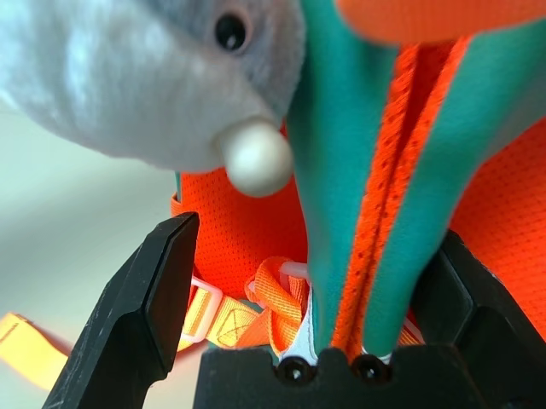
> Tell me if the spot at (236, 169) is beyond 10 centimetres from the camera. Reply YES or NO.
NO
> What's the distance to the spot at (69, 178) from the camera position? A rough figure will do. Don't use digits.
Forty-one centimetres
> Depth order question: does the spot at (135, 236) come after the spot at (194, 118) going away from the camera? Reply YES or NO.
YES
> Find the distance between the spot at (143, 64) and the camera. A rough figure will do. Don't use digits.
Six centimetres
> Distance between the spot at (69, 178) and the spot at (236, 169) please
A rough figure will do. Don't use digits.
Forty-one centimetres
